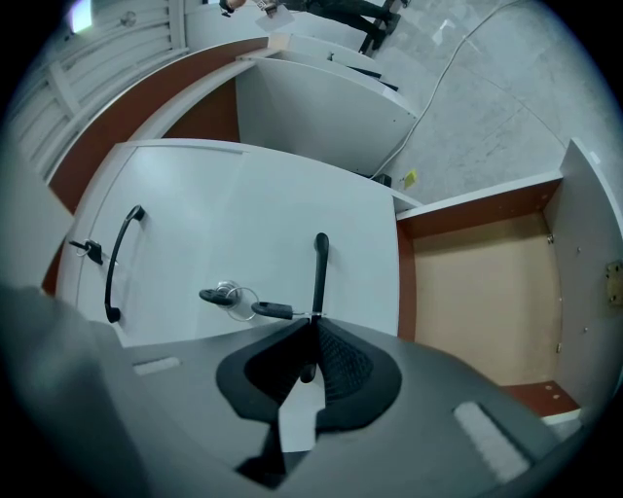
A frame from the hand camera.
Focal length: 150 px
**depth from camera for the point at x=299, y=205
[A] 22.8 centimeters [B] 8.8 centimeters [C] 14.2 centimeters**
[C]

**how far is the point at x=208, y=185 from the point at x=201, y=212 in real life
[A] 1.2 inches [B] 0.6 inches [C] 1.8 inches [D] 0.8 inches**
[A]

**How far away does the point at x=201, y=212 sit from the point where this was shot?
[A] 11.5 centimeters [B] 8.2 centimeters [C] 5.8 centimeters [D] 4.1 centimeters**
[A]

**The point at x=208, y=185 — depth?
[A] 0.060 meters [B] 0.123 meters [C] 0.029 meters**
[B]

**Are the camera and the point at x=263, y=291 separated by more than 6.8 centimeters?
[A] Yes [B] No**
[A]

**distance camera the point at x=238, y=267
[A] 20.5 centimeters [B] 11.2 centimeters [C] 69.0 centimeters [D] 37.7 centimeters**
[B]

